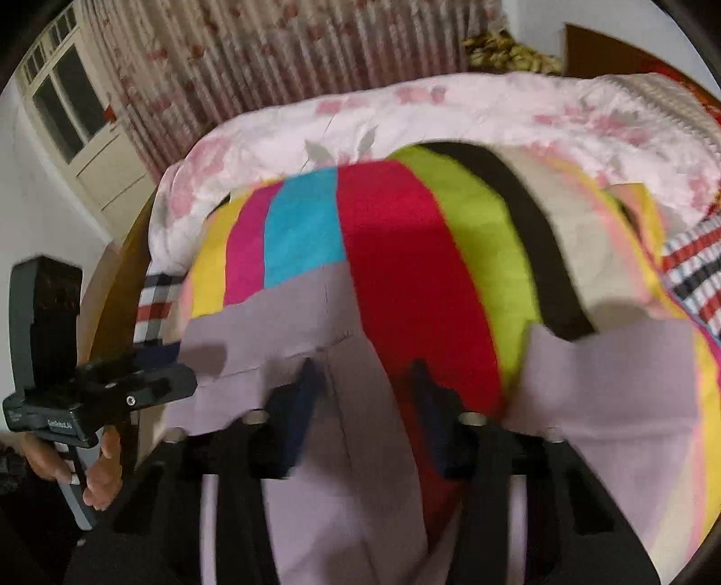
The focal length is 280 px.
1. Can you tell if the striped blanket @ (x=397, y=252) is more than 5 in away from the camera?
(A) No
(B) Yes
(B) Yes
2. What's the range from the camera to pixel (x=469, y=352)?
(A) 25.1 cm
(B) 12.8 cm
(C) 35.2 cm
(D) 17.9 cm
(B) 12.8 cm
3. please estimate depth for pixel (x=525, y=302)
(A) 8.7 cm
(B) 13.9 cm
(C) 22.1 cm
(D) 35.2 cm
(B) 13.9 cm
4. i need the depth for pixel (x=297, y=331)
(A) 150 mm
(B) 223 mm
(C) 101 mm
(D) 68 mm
(A) 150 mm
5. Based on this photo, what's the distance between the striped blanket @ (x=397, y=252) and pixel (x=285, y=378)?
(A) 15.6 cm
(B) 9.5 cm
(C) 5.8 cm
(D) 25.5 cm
(B) 9.5 cm
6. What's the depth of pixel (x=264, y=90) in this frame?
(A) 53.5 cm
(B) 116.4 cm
(B) 116.4 cm
